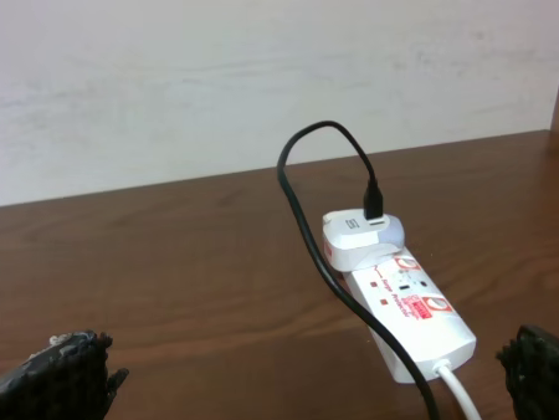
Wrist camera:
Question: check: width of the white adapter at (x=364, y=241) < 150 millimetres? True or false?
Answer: true

